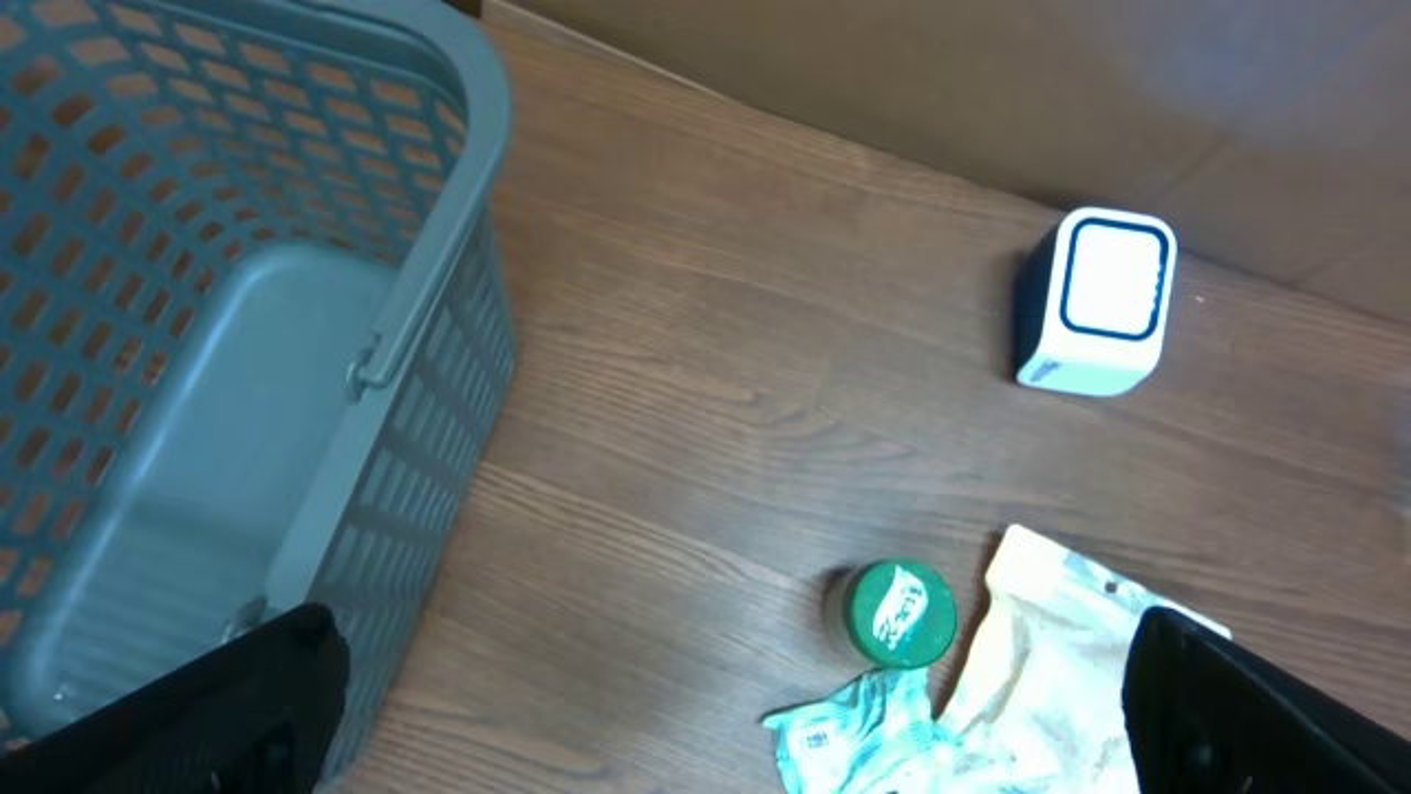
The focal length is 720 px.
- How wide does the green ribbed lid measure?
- Roughly 2.7 inches
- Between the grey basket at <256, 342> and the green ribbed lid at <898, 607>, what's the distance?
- Roughly 19.4 inches
